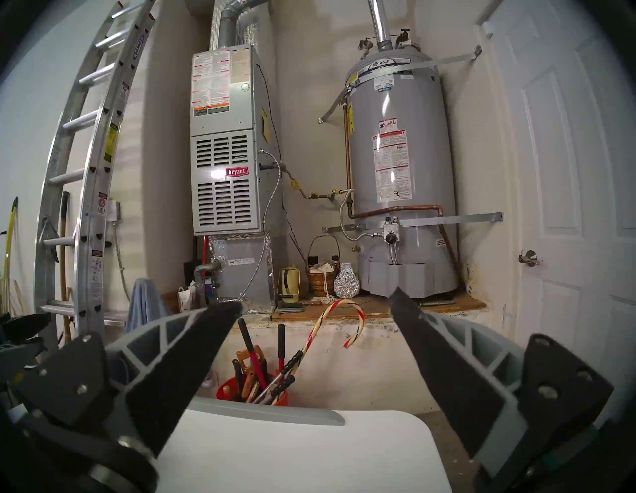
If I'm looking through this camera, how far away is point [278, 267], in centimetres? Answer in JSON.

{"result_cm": 153.0}

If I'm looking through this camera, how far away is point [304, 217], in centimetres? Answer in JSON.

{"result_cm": 192.2}

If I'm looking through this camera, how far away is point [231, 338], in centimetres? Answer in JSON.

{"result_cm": 118.6}

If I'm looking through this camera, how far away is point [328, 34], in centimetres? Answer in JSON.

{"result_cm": 187.2}

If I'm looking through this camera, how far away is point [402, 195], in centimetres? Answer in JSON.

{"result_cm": 128.1}

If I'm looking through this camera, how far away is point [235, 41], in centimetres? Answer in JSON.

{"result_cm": 125.4}

